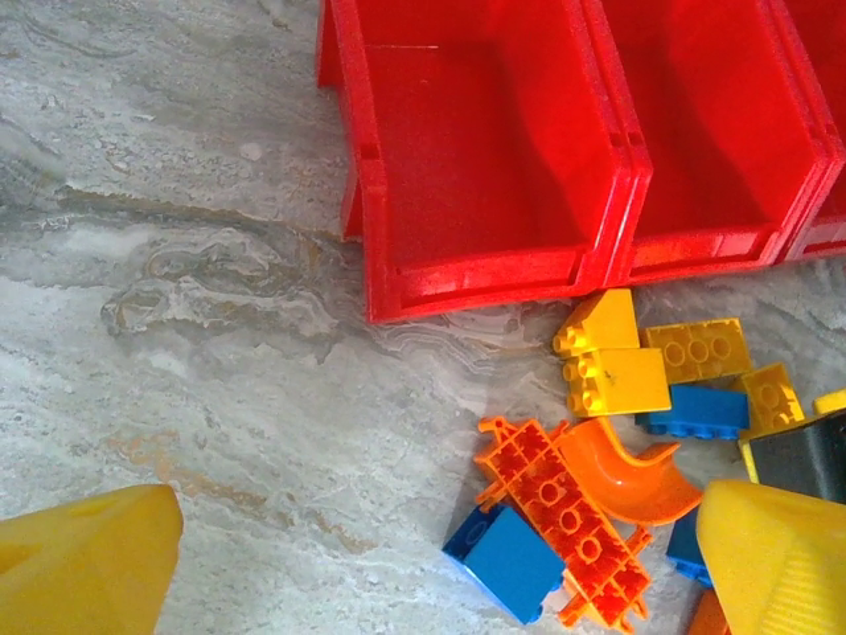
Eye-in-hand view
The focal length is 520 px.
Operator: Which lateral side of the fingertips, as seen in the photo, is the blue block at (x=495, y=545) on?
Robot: right
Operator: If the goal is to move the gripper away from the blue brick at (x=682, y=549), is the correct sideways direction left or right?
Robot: left
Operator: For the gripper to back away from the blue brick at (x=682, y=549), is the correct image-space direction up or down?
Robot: up
